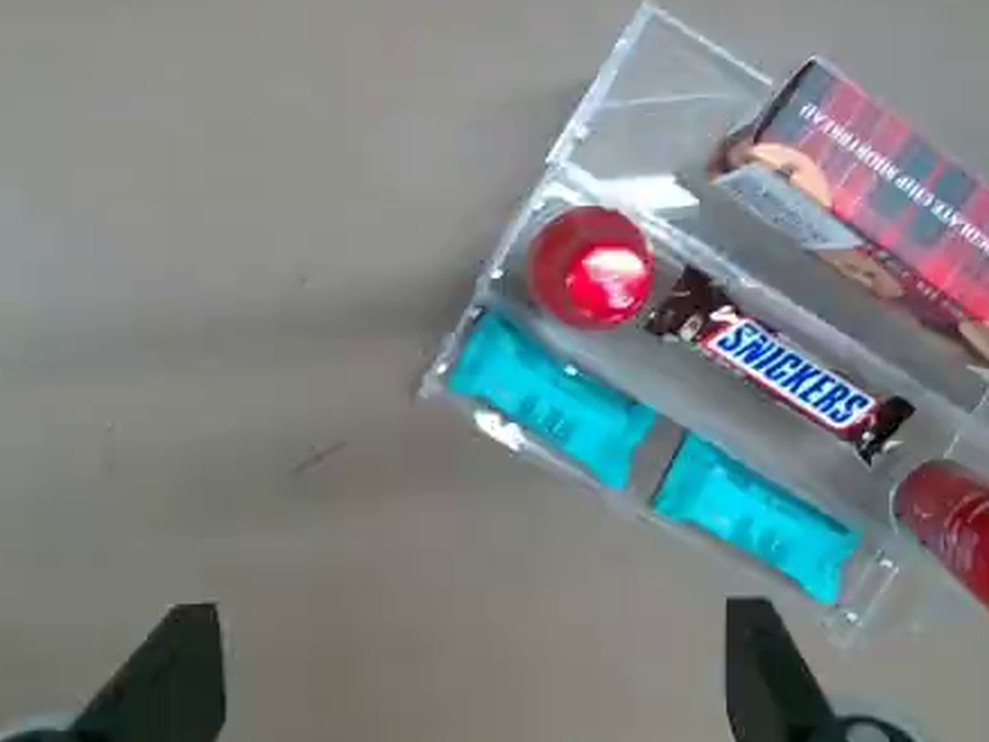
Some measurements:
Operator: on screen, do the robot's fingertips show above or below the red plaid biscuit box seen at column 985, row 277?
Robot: below
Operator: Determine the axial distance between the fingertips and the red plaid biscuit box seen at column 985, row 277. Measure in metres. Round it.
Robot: 0.16 m
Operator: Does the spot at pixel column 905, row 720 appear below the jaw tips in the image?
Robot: yes
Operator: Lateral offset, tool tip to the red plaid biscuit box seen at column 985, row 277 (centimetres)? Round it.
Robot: right: 17 cm
